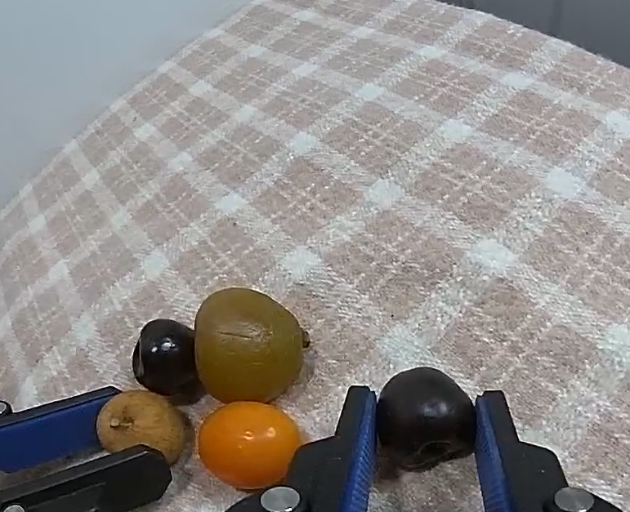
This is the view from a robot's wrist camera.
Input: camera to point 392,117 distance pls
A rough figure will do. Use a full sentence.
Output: The depth of point 392,117 is 198 mm.
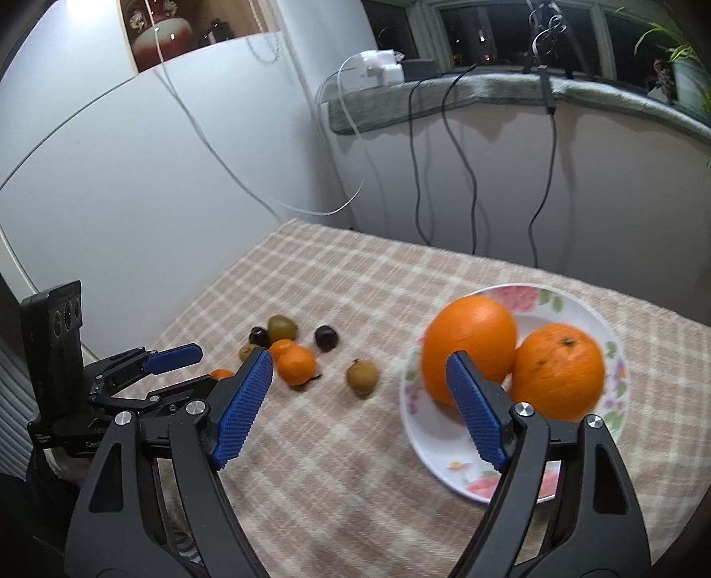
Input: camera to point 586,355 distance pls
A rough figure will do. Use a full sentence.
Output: The depth of point 586,355 is 118 mm.
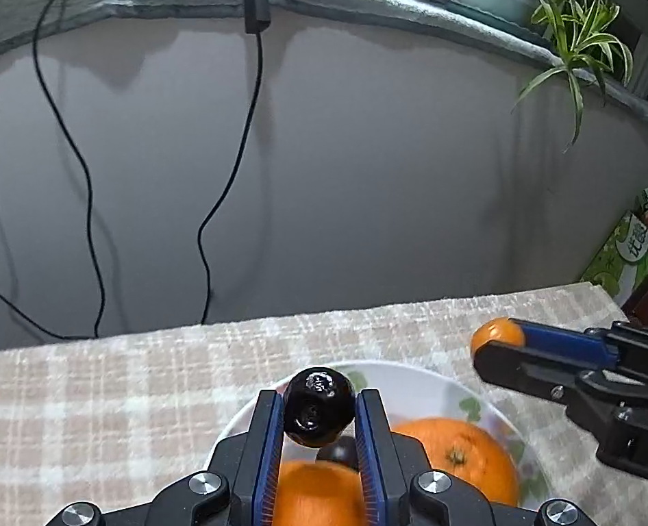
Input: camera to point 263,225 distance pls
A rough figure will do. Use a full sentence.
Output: The depth of point 263,225 is 441 mm.
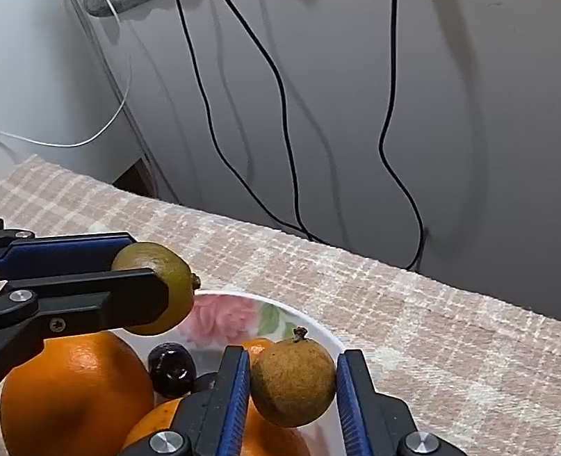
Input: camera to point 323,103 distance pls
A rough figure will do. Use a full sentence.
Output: The depth of point 323,103 is 404 mm.
